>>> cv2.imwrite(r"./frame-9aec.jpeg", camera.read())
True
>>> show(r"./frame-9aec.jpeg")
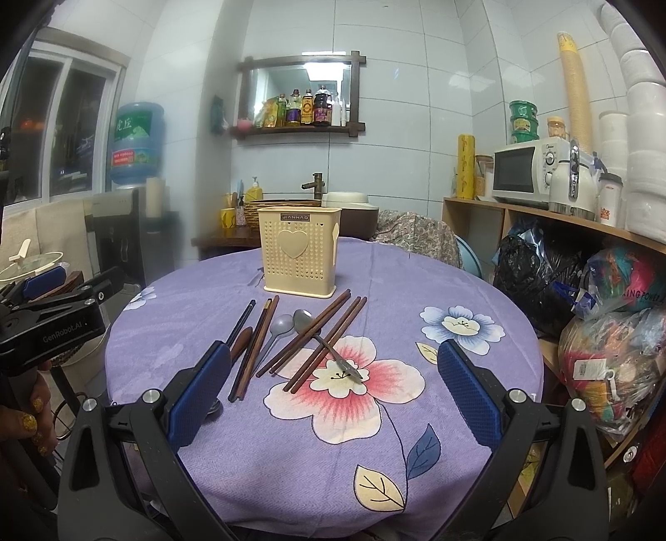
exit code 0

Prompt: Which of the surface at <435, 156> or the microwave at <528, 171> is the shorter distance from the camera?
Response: microwave at <528, 171>

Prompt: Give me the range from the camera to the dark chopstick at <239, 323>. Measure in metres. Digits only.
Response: 0.350

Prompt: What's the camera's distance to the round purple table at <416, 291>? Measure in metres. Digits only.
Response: 0.483

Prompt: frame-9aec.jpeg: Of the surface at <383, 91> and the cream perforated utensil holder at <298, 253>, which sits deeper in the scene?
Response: surface at <383, 91>

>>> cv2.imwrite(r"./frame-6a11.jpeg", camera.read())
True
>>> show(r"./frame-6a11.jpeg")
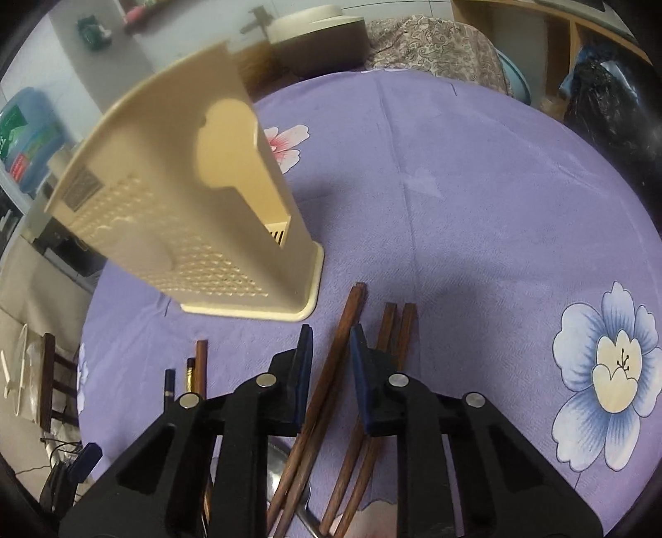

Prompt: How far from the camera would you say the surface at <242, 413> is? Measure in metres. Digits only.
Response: 0.063

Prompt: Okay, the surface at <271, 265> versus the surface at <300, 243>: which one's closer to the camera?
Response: surface at <271, 265>

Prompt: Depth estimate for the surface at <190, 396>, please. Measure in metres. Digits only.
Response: 0.068

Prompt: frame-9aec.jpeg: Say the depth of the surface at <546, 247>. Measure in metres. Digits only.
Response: 0.604

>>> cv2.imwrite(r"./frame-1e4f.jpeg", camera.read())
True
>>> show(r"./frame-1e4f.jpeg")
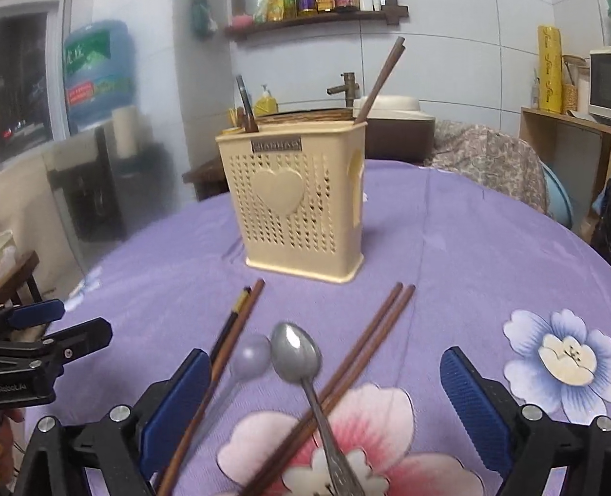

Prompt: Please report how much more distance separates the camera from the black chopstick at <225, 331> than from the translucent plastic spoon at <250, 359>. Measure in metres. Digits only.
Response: 0.035

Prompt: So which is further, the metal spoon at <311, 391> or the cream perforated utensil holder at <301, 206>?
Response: cream perforated utensil holder

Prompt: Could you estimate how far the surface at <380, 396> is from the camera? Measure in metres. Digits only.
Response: 0.183

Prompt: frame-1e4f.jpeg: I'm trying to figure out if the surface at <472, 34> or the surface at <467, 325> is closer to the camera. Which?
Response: surface at <467, 325>

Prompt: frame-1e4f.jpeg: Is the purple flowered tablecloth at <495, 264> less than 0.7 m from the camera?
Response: Yes.

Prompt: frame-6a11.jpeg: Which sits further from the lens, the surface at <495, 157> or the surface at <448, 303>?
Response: surface at <495, 157>

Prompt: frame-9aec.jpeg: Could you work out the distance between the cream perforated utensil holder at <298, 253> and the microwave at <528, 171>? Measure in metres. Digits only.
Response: 0.920

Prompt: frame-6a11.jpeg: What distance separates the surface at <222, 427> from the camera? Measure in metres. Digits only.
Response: 0.066

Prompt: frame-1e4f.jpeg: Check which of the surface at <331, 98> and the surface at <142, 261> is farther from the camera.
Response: surface at <331, 98>

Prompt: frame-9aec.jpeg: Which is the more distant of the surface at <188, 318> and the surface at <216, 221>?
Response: surface at <216, 221>

